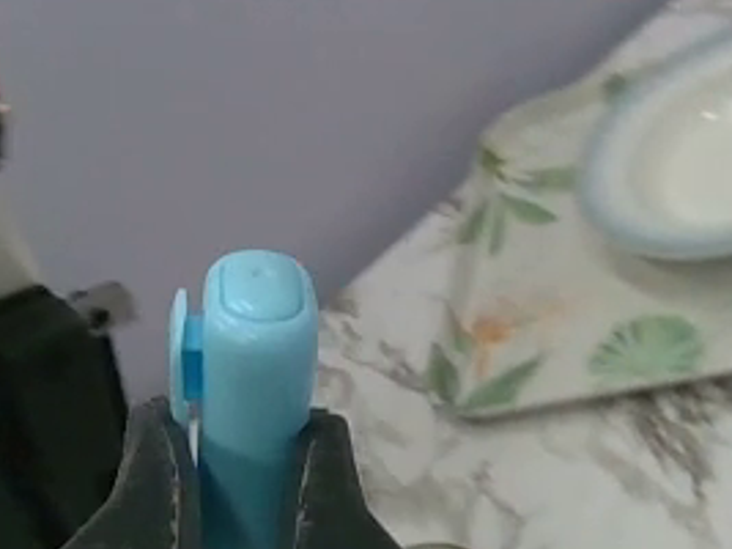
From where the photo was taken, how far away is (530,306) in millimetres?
722

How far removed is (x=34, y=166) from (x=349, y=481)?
0.688 meters

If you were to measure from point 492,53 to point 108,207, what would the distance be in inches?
12.86

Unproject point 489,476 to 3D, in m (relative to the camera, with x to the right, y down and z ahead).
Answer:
(0.072, 0.120, 0.643)

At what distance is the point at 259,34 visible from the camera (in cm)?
78.4

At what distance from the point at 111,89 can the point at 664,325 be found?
0.406 metres

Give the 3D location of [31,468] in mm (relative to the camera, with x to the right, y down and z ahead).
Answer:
(-79, 45, 248)

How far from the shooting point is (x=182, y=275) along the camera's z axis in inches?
32.68

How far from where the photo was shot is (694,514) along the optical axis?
552 mm

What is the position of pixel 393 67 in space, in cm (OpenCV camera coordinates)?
(2.0, -15.9, 83.8)

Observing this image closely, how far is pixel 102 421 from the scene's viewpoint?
10.01 inches

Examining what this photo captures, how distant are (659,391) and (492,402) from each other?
0.345ft

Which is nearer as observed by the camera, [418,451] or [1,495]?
[1,495]

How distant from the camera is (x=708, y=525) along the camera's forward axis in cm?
54.4

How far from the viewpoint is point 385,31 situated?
825mm

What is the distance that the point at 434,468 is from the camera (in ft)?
2.203

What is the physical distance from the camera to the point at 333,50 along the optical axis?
81.3 cm

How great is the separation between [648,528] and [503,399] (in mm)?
137

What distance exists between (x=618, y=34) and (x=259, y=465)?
85.2 centimetres
